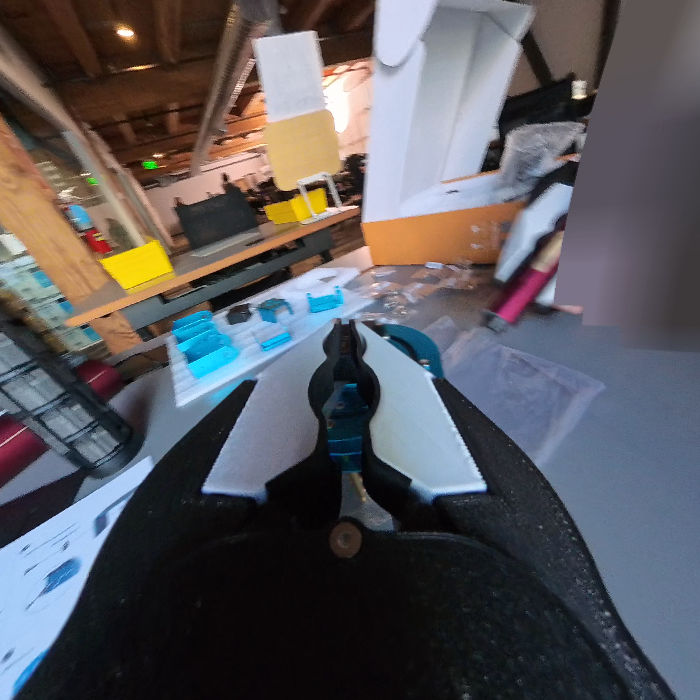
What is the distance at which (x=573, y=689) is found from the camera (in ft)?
0.122

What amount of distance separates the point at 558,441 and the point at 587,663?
0.643 ft

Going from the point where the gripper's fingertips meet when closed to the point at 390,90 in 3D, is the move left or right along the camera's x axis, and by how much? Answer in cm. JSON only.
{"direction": "right", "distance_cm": 5.6}

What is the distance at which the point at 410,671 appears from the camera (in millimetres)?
38

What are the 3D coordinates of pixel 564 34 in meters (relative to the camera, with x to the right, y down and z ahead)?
(3.414, -5.018, 4.665)

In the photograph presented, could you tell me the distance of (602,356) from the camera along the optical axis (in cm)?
25.0

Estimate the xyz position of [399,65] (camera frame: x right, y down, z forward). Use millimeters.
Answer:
(66, -375, 387)

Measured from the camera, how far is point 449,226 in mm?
468

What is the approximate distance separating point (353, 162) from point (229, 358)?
4.297 m

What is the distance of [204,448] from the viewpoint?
2.83 inches

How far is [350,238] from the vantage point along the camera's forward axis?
12.775 ft

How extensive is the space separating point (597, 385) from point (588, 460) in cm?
7.3

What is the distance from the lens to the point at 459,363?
29.1 centimetres

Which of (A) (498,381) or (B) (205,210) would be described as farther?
(B) (205,210)

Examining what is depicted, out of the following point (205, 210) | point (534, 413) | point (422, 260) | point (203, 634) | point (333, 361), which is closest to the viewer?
point (203, 634)

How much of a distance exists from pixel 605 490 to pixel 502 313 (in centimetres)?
11.7

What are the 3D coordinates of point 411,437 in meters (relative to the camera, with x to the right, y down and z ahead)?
(0.016, 0.022, 0.076)

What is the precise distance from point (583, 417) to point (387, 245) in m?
0.446

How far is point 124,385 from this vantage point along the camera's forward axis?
0.452 metres

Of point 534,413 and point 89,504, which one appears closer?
point 534,413

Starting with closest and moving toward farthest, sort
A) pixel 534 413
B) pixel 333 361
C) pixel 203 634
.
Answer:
pixel 203 634
pixel 333 361
pixel 534 413

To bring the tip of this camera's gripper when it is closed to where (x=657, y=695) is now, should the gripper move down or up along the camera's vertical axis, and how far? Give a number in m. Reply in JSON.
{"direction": "down", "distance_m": 0.061}

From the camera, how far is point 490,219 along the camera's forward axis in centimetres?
42.4

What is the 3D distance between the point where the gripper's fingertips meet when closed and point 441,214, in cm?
39.8

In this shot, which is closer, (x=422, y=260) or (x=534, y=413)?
(x=534, y=413)

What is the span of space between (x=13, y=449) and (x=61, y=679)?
1.462 ft

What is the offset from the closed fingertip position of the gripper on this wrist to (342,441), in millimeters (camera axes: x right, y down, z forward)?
(-4, 63, 3)
